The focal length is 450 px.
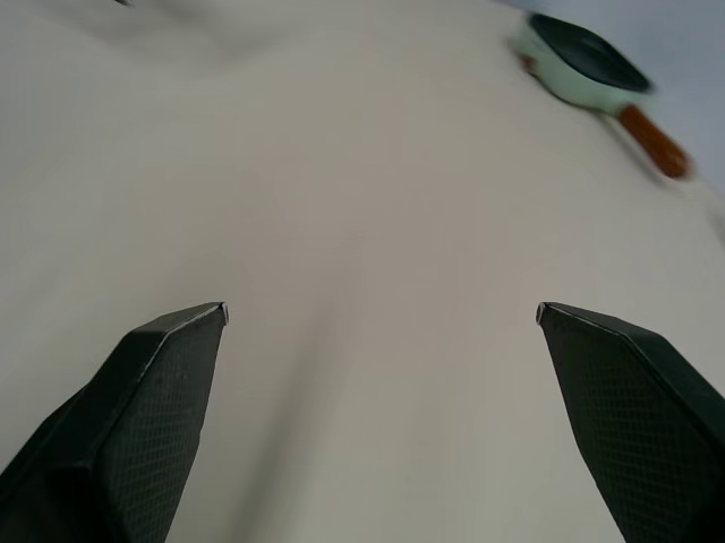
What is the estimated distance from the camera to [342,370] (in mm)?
217

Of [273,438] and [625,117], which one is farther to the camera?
[625,117]

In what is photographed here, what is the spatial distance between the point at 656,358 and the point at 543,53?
0.606 m

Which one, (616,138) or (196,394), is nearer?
(196,394)

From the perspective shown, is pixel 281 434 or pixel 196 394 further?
pixel 281 434

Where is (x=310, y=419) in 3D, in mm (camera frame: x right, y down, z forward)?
(-24, 67, 197)

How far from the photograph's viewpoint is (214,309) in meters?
0.096

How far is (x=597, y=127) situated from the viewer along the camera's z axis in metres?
0.525

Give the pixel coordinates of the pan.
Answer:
[589, 70]

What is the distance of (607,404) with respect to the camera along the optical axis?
7.5 centimetres

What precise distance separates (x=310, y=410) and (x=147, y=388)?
14.3 centimetres

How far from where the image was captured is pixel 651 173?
50.2cm

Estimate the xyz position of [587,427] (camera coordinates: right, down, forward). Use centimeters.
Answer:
(4.1, 2.9, 8.1)

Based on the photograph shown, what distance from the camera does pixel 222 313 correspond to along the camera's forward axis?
101 millimetres

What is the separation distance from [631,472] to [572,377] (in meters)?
0.022

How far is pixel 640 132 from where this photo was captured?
52.2 centimetres

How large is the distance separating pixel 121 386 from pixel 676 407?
0.076 m

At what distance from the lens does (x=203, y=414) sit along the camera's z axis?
8.9 centimetres
